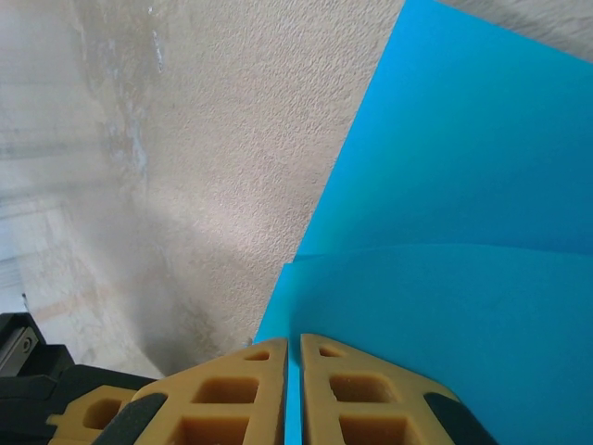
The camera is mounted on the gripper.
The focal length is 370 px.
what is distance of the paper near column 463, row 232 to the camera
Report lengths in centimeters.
5.9 centimeters
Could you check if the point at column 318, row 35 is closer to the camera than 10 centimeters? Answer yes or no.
Yes
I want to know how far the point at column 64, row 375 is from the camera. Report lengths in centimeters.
12.8 centimeters
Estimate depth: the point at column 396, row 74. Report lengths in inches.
2.4 inches
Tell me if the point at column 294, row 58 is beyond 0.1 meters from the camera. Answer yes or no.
No
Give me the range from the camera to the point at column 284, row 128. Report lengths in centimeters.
8.2 centimeters
